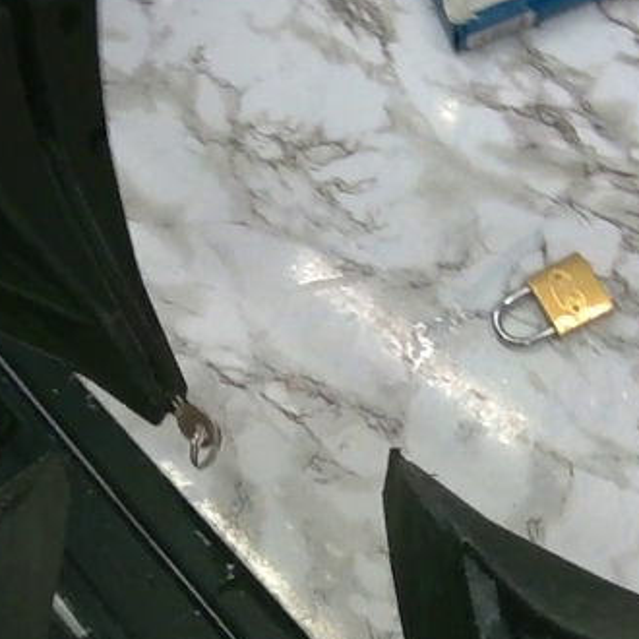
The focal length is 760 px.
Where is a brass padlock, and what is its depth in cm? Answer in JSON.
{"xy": [570, 295], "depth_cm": 39.6}
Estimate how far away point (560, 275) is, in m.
0.40
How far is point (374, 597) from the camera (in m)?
0.40
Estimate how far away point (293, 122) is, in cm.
49.1
